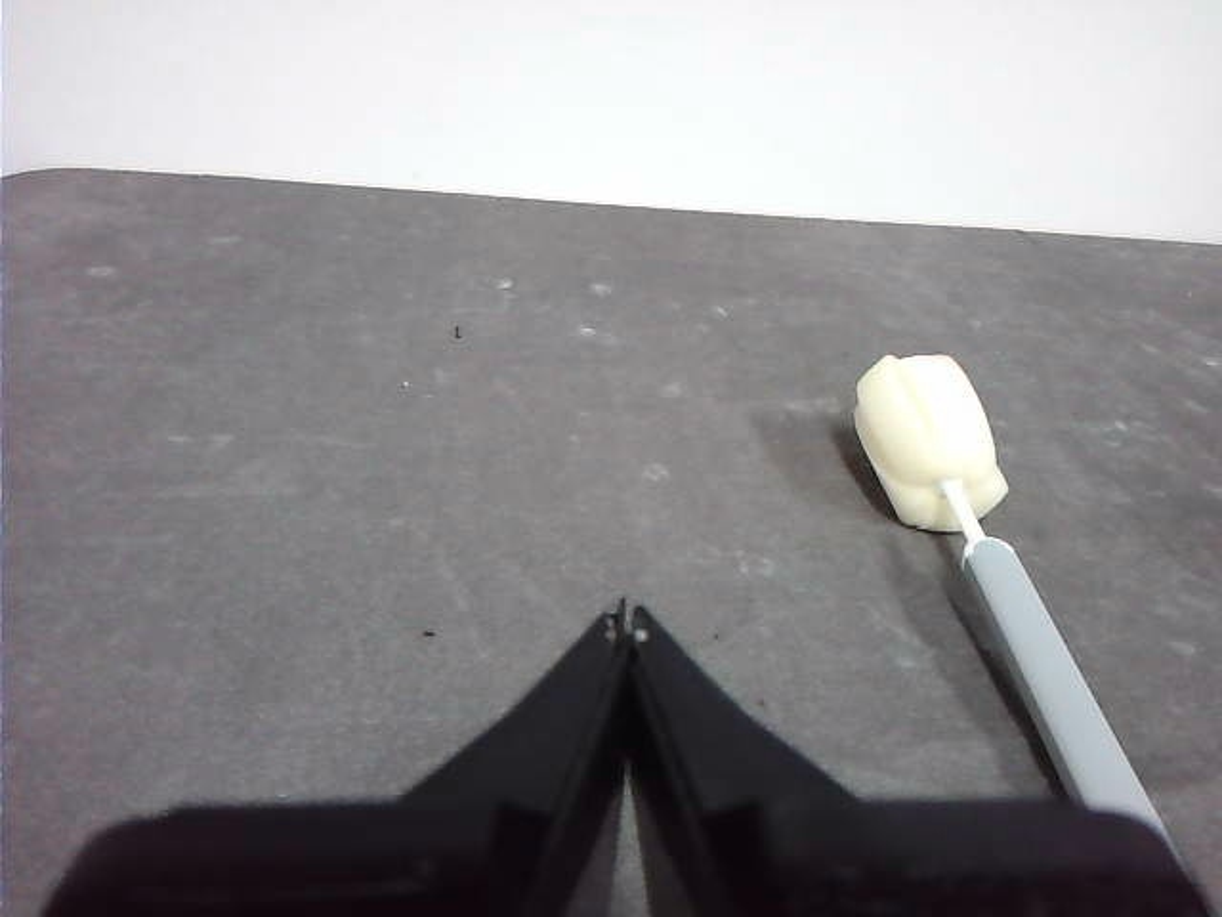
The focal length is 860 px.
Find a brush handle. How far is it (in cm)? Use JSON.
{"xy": [1079, 740], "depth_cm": 26.1}
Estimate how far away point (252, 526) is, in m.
0.329
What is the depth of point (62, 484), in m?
0.336
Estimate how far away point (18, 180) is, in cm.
62.0
